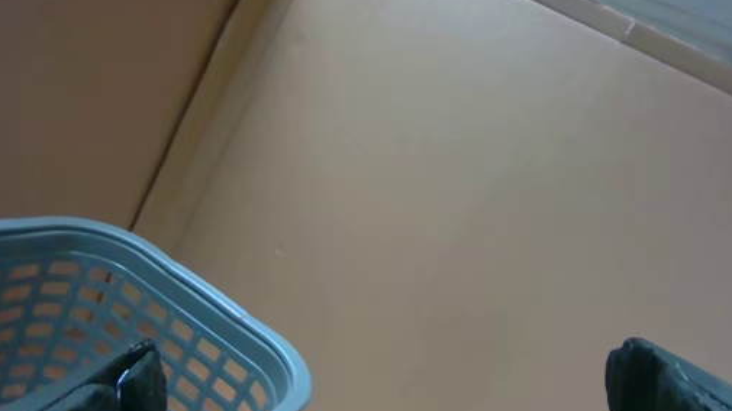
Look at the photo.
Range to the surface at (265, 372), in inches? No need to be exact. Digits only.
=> 18
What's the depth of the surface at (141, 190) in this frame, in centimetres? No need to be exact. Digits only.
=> 74
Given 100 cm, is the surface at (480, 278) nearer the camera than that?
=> yes
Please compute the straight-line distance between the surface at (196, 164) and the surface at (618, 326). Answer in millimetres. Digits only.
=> 696
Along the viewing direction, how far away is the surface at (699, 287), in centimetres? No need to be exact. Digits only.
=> 59
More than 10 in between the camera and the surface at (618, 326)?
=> yes
